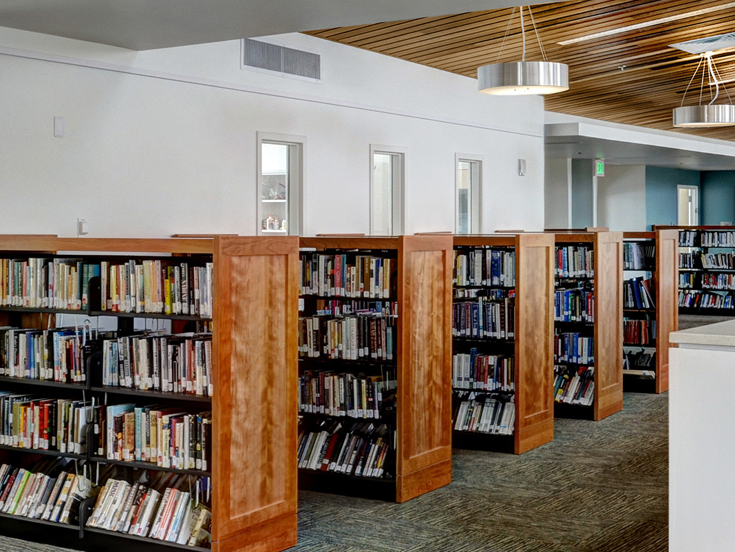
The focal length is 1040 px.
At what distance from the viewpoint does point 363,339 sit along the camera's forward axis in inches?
260

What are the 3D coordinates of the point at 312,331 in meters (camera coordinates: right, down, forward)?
(-0.34, 0.36, 6.87)

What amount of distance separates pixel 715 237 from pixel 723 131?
118 inches

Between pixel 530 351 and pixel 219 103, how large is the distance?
3016mm

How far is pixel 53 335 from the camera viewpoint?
5.89 metres

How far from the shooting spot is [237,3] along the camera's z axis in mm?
5663

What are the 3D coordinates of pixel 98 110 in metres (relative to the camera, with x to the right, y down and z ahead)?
(-1.72, -1.07, 7.20)

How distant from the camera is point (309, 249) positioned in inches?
281

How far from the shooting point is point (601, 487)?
6.40 m

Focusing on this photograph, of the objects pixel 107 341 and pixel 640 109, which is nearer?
pixel 107 341

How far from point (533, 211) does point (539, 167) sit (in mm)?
595

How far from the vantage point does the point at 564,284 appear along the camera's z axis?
9.05m

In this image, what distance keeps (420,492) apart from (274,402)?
153cm

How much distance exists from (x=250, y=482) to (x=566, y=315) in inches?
171

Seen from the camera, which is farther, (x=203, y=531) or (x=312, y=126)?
(x=312, y=126)

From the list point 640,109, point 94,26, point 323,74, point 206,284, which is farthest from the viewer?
point 640,109

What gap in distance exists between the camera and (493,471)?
700 cm

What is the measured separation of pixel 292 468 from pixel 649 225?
14774 millimetres

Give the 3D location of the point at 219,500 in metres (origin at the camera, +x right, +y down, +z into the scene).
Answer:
(-0.68, 1.05, 5.04)

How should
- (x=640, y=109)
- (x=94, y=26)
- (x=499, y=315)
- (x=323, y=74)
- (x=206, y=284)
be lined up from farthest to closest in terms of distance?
(x=640, y=109)
(x=323, y=74)
(x=499, y=315)
(x=94, y=26)
(x=206, y=284)

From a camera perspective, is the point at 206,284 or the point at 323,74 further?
the point at 323,74

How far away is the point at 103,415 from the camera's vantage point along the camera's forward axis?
5663mm

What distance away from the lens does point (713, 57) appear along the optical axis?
1138cm
